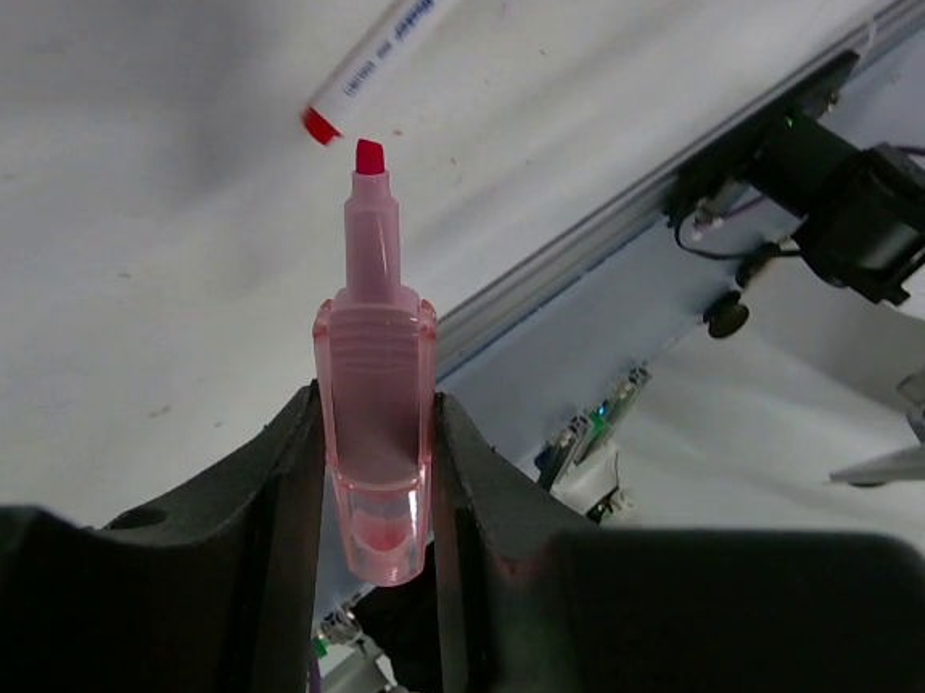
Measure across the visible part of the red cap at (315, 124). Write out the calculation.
True size ≈ 1.2 cm
Edge pixels: (304, 114), (332, 141)
Size in the image = √((332 − 304)² + (141 − 114)²) = 39 px
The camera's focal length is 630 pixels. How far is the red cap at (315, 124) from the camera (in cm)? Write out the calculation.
Distance from the camera = focal length × true size / size in the image = 630 × 1.2 / 39 = 19.4 cm
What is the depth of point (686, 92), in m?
0.369
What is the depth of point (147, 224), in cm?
19.3
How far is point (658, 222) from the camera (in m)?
0.503
